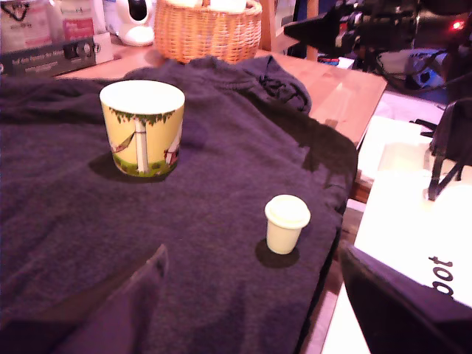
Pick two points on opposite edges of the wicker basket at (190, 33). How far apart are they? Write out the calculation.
Physical span ≈ 21.4 cm
Edge pixels: (155, 31), (260, 31)
Span in the image = 260 - 155 = 105 px
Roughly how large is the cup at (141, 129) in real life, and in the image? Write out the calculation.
Physical span ≈ 10.8 cm
Edge pixels: (141, 80), (141, 176)
Span in the image = 176 - 80 = 96 px
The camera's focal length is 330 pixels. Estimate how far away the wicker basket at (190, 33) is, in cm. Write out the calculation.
Depth = focal length × physical span / span in the image = 330 × 21.4 / 105 = 67.3 cm
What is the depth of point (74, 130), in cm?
42.3
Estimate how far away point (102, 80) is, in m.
0.51
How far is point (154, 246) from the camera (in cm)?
27.9
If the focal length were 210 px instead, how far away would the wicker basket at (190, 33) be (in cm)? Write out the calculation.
Depth = focal length × physical span / span in the image = 210 × 21.4 / 105 = 42.8 cm
